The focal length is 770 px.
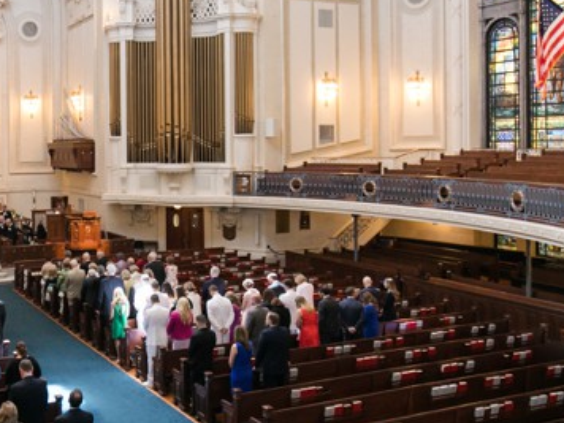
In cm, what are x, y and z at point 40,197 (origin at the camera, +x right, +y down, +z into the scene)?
(-774, -42, 2401)

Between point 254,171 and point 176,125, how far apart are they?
2303mm

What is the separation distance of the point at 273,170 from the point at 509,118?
5.72 meters

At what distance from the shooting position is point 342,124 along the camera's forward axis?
21.6m

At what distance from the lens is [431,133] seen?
841 inches

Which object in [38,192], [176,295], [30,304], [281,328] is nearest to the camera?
[281,328]

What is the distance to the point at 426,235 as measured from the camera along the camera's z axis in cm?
2147

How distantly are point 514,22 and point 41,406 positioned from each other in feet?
54.4

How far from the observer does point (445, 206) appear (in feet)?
53.0

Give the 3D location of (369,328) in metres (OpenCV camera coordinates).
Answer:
(1.13, 1.63, 11.81)

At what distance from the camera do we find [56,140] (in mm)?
23359

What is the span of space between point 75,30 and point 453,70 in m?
11.1

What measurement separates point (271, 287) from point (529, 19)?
11665 millimetres

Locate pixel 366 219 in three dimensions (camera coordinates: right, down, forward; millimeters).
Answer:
(1961, 139, 20631)

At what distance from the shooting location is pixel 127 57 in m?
20.3

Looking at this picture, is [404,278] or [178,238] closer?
[404,278]

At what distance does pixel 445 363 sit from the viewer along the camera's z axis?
9994mm

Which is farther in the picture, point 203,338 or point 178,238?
point 178,238

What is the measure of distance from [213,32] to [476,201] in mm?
8278

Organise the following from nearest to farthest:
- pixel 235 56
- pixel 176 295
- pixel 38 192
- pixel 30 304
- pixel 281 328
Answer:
pixel 281 328, pixel 176 295, pixel 30 304, pixel 235 56, pixel 38 192

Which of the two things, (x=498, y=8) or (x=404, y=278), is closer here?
(x=404, y=278)

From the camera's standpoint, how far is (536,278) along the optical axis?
58.2ft

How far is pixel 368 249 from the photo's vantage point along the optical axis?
21.5 metres
